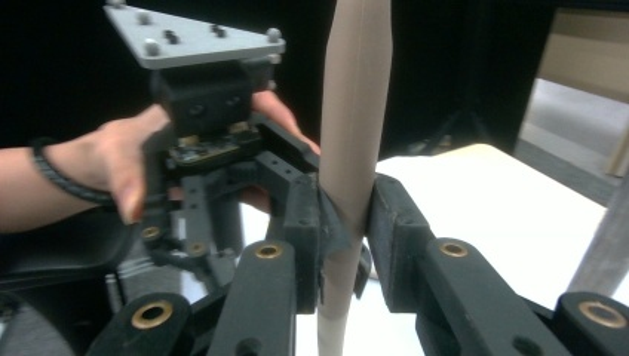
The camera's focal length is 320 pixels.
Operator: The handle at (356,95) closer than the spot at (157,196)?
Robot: yes
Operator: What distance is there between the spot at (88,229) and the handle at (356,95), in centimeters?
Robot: 42.1 cm
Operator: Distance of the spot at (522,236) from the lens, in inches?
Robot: 16.1 in
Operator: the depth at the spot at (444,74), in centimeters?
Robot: 131.9 cm
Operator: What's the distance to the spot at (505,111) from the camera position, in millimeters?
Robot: 1368 mm
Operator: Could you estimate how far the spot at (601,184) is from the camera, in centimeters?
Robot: 149.0 cm
